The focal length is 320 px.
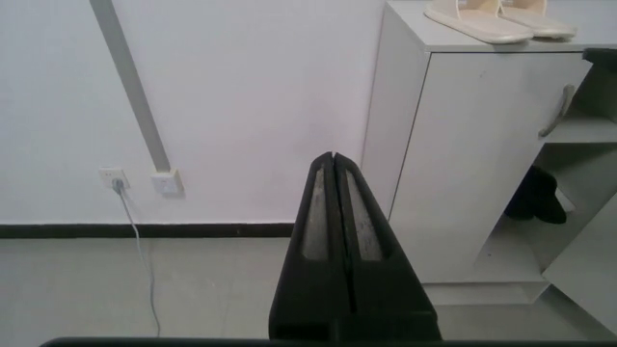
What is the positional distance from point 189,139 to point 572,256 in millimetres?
920

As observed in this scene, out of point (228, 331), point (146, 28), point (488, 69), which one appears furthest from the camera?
point (228, 331)

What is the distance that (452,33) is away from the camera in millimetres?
416

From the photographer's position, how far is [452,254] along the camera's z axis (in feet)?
2.27

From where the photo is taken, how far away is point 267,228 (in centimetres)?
96.1

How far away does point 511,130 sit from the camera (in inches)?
18.67

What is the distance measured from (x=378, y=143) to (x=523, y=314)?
0.69 meters

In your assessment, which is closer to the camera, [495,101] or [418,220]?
[495,101]

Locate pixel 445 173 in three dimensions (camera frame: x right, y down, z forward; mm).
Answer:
(236, -7, 526)

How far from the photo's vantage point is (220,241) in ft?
3.20

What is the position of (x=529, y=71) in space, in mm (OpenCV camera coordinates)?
(301, -144, 414)

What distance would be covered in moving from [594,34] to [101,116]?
0.93m

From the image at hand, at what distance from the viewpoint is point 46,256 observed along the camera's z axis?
0.92 metres

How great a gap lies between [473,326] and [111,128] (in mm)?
1059

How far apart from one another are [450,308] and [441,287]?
6.1 cm

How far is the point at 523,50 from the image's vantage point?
39.5 centimetres

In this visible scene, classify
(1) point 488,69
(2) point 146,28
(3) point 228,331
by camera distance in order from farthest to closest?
(3) point 228,331, (2) point 146,28, (1) point 488,69

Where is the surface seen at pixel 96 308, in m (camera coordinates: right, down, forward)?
(-0.562, 0.351, 0.829)

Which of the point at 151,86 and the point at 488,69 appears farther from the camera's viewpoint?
the point at 151,86

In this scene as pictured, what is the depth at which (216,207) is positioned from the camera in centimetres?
91.0

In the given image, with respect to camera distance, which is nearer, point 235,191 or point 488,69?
point 488,69

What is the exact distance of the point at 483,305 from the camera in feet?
2.89

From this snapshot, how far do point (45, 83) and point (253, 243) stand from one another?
646 mm
